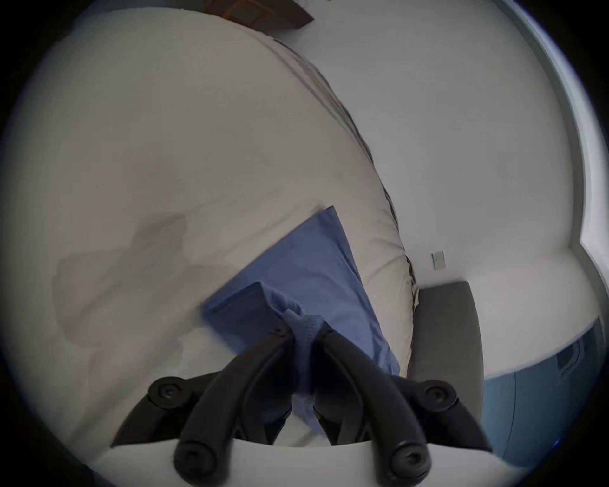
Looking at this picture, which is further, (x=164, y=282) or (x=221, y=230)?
(x=221, y=230)

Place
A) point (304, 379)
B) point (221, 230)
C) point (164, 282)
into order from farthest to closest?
point (221, 230)
point (164, 282)
point (304, 379)

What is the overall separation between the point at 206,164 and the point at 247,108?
17.2cm

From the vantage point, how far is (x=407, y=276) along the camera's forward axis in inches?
44.87

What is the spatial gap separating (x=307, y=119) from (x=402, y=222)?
101.6cm

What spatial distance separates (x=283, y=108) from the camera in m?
0.362

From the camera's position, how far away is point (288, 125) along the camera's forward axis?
0.358 m

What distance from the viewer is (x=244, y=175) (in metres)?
0.237

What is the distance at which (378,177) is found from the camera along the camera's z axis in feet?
3.394

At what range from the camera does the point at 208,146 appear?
197 millimetres

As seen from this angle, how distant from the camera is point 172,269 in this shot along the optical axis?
0.468 feet

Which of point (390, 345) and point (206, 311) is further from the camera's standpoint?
point (390, 345)

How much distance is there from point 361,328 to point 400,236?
1.056 metres

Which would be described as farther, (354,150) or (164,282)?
(354,150)

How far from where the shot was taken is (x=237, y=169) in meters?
0.230

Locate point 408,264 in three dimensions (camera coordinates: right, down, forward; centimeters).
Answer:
(79.6, 15.5, 124.2)

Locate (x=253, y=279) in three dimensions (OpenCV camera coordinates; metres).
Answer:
(-0.064, 0.044, 0.215)

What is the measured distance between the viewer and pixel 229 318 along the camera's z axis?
17.3 cm

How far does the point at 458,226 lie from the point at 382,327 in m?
0.994

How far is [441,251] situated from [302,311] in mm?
1344

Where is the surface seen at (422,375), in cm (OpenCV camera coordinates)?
(69.3, 77.6, 72.4)

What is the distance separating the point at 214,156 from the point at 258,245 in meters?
0.136

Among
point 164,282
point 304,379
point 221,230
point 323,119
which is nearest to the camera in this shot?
point 304,379
